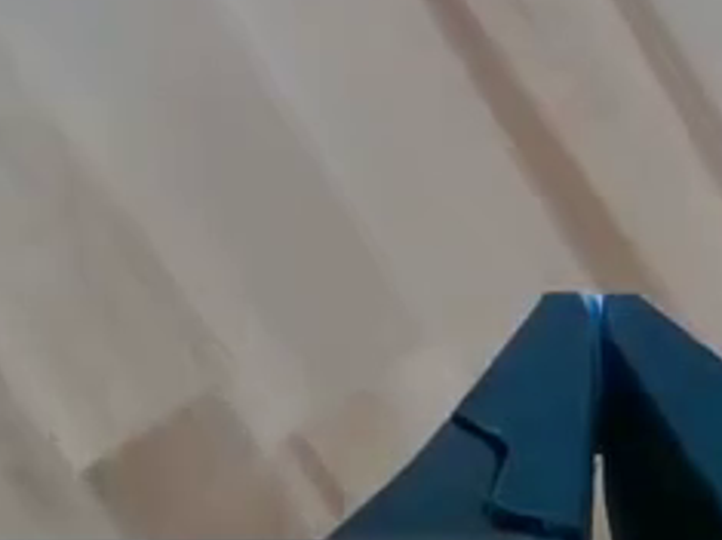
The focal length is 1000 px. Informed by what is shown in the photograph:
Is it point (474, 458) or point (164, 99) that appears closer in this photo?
point (474, 458)

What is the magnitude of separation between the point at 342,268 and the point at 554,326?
16.4cm

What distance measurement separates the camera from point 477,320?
263mm

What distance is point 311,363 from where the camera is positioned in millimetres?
260

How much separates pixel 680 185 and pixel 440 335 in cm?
7.6

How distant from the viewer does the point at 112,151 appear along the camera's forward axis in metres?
0.247

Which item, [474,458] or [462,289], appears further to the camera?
[462,289]

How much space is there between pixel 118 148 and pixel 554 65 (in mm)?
110

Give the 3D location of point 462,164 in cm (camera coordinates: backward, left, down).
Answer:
(-25.6, -2.7, -2.7)

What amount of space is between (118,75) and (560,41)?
11.0 cm

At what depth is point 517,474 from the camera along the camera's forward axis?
2.66 inches

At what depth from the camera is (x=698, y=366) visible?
8.5 cm

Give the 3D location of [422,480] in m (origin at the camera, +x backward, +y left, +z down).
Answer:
(-0.068, -0.004, 0.014)

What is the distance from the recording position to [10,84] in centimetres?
24.3

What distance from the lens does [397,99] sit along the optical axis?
0.252 meters

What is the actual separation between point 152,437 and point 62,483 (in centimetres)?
2.3

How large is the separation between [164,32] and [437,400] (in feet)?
0.377

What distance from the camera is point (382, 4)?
0.247 meters

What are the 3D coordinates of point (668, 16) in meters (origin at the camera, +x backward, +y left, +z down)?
(-0.255, -0.082, -0.068)

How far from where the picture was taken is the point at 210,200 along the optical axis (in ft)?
0.825
